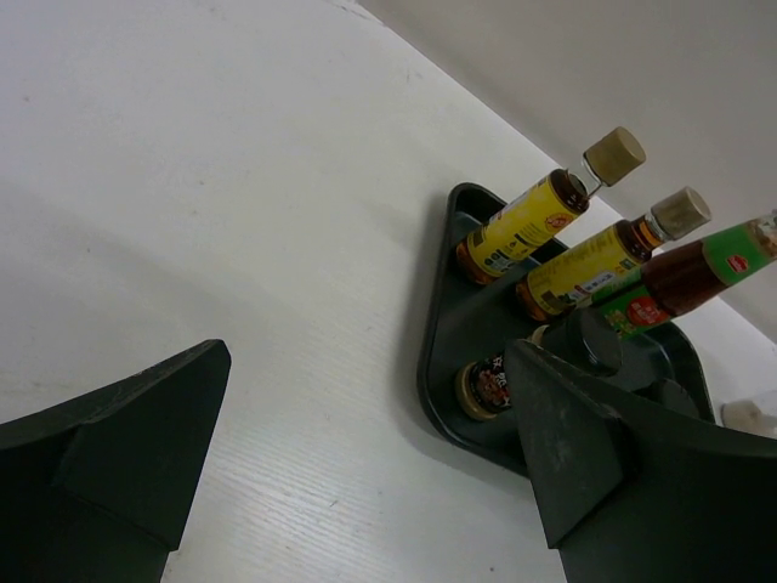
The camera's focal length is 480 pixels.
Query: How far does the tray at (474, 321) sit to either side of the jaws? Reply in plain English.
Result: Best guess: 7.9 centimetres to the right.
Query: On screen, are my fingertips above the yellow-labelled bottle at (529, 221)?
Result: No.
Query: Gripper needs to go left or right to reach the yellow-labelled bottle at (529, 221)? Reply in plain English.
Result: For the yellow-labelled bottle at (529, 221), it's right.
